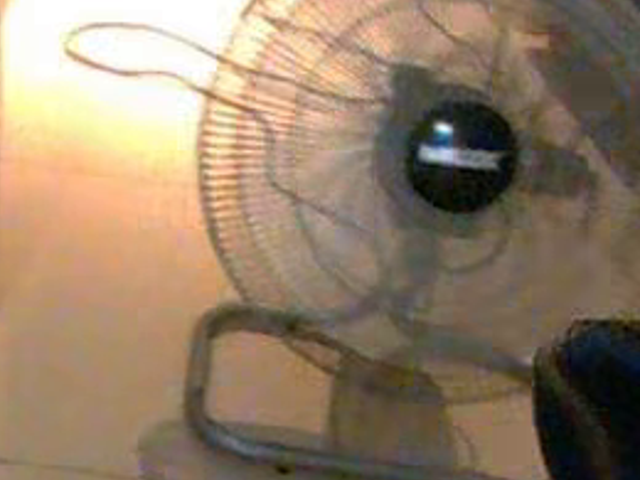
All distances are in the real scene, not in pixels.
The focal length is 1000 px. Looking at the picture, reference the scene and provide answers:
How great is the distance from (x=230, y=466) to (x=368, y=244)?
0.845 feet

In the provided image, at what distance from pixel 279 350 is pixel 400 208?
0.30 m

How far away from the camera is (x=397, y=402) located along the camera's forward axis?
42.61 inches

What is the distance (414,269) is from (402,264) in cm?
1.1

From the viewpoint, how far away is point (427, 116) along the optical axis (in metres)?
0.84

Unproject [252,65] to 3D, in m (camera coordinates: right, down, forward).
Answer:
(-0.061, -0.153, 0.881)

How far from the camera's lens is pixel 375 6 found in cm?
86.1

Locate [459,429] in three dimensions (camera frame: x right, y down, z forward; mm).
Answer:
(140, 197, 1073)

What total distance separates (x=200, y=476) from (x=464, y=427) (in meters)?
0.29

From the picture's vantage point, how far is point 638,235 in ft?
2.96

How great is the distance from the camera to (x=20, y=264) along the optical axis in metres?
1.13

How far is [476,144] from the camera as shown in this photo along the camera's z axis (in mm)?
833

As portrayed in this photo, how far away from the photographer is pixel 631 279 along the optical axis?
90.7cm

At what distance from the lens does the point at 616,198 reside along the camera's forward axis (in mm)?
894

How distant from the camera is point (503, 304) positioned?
907mm

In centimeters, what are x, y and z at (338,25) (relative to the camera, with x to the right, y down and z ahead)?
(1.3, -18.1, 86.5)
